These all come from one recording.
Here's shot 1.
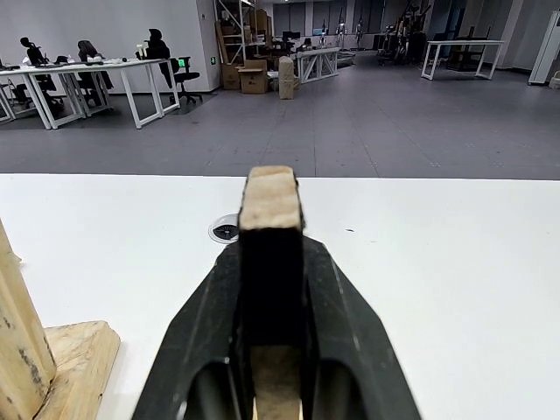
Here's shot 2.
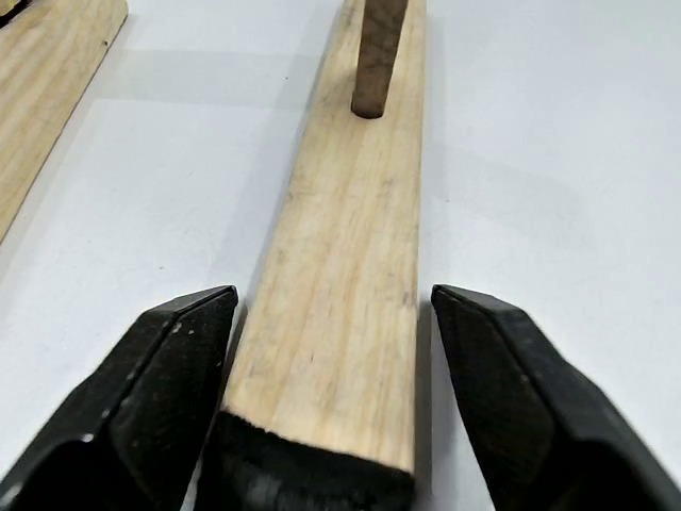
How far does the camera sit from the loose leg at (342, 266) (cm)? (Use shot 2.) 8.6 centimeters
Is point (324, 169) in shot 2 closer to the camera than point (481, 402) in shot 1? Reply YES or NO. YES
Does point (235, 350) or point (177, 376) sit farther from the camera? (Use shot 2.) Point (235, 350)
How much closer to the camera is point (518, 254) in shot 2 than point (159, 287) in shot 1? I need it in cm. 11.5 centimeters
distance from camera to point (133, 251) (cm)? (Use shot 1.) 26.8 centimeters
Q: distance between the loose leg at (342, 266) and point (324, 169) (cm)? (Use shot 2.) 3.5 centimeters
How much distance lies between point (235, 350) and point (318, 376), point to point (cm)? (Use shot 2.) 3.7 centimeters
